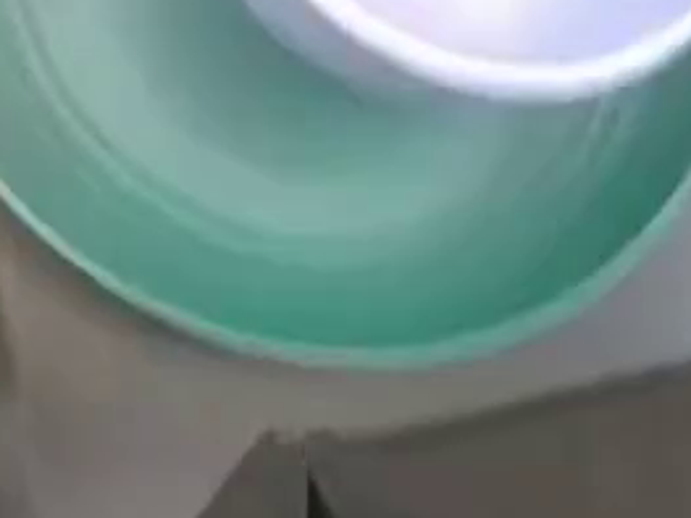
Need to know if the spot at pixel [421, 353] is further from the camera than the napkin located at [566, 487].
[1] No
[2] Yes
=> 1
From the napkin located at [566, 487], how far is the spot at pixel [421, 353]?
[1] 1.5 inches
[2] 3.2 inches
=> 2
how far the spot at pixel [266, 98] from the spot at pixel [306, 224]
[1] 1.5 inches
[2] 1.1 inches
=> 1
